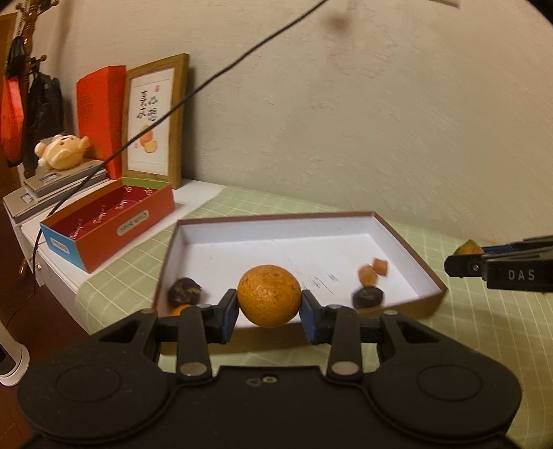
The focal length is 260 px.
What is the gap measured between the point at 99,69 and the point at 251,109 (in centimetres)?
53.6

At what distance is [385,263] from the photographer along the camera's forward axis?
34.1 cm

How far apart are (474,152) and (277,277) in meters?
0.497

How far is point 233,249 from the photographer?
395 mm

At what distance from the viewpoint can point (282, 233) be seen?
0.417m

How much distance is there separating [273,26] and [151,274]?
53.8 cm

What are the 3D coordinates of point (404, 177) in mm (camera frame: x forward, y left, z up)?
(465, -272, 117)

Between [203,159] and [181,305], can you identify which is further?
[203,159]

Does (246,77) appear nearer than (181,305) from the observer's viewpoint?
No

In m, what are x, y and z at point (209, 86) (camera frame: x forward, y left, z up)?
(0.549, 0.152, 0.366)

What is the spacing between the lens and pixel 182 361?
0.208ft

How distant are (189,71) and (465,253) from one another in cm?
68.8

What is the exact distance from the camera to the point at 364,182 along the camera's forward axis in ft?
1.673

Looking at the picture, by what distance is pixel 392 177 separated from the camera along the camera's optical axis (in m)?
0.479

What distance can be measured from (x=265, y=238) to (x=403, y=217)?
0.309 meters

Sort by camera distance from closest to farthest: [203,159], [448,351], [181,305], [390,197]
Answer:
[448,351]
[181,305]
[390,197]
[203,159]

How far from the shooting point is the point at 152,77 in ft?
1.786

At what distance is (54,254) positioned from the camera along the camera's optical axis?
0.359 m

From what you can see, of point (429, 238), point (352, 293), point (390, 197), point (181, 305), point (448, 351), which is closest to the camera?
point (448, 351)

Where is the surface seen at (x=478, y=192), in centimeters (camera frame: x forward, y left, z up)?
(40.0, -42.8, 8.8)

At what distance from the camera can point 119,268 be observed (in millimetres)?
342

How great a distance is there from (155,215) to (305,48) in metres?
0.451

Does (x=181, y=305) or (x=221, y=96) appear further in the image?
(x=221, y=96)
